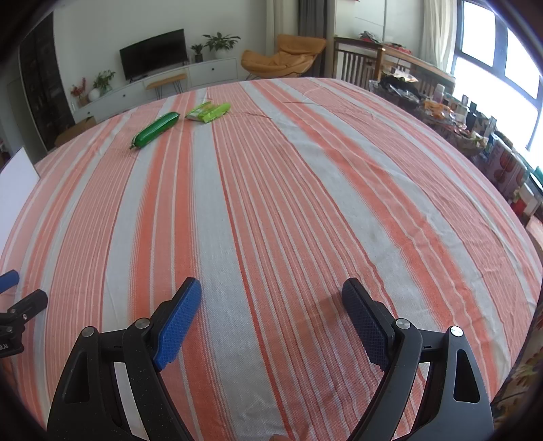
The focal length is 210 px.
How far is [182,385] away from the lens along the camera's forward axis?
80 millimetres

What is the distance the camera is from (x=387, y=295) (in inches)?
4.31

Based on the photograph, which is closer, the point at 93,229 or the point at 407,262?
the point at 407,262

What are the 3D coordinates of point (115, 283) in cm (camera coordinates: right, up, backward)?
(-11.0, -4.3, -11.7)

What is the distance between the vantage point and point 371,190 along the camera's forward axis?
0.555ft

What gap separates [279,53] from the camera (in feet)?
5.49

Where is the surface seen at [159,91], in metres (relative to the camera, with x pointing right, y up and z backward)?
(-1.331, 1.622, -1.918)

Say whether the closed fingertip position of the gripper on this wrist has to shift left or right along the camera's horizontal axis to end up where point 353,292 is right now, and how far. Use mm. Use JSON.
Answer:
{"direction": "right", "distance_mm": 41}

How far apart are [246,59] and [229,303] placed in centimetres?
211.7

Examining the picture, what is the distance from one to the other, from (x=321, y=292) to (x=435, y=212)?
14.3 cm

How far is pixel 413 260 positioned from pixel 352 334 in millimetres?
73

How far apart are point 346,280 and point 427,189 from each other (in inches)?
5.91

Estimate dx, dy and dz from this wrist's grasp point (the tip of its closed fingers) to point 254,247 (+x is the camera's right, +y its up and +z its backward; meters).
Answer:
(-0.010, 0.021, -0.007)

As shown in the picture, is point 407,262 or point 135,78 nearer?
point 407,262

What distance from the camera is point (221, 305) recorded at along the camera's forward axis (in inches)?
4.39

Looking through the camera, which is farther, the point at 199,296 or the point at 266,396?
the point at 199,296

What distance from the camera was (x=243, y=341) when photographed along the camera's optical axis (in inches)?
3.86

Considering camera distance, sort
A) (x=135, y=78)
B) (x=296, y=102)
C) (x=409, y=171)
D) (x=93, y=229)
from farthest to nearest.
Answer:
(x=135, y=78) > (x=296, y=102) > (x=409, y=171) > (x=93, y=229)

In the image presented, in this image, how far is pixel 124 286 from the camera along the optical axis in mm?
117

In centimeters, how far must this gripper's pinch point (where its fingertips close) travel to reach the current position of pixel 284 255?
1.9

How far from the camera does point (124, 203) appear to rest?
17.0 cm

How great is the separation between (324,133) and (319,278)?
0.631 ft

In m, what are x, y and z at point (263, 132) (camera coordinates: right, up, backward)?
(-0.006, 0.114, -0.241)

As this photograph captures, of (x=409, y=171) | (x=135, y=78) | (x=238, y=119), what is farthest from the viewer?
(x=135, y=78)

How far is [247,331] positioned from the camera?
0.10 meters

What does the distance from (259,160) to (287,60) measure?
6.198ft

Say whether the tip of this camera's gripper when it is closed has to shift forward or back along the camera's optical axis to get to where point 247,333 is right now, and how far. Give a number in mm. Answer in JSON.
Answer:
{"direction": "back", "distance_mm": 28}
